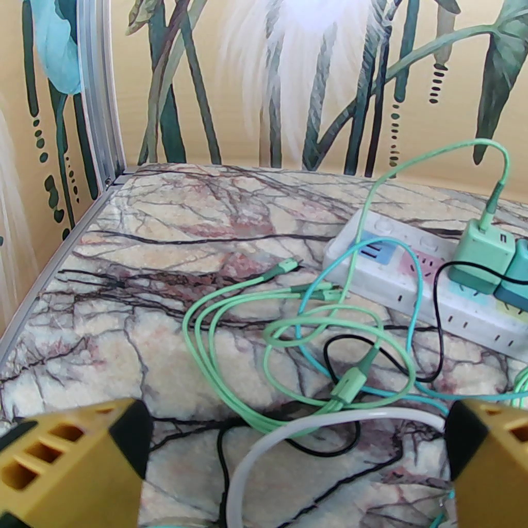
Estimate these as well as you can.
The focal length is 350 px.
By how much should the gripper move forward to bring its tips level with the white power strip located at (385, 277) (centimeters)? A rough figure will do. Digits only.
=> 15
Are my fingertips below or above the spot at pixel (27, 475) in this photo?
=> above
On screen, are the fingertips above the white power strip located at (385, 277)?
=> no
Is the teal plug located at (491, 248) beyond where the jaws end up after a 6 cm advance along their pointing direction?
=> yes
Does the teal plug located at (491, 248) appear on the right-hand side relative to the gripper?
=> yes
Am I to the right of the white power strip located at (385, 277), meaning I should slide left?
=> no
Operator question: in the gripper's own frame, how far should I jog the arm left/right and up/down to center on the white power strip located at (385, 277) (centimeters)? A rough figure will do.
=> right: 7; down: 4
